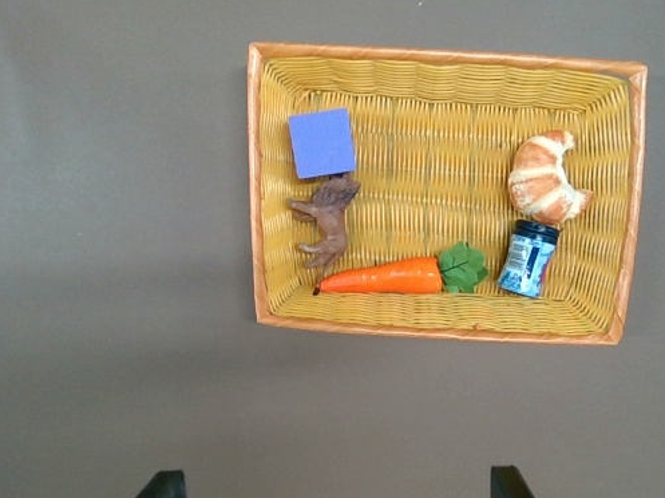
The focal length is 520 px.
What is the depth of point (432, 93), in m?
0.544
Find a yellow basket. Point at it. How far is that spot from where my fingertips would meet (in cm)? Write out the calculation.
Where the fingertips would meet: at (340, 475), depth: about 16.4 cm
Yellow basket: at (442, 118), depth: about 56.5 cm
Forward = object depth - fingertip depth = 56.5 - 16.4 = 40.1 cm
Right of the fingertips: about 8.4 cm
Down from the fingertips: about -24.4 cm
Straight-line distance = sqrt(forward^2 + right^2 + down^2) = sqrt(40.1^2 + 8.4^2 + (-24.4)^2) = 47.7 cm
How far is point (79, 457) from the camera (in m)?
0.637
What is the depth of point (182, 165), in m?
0.581
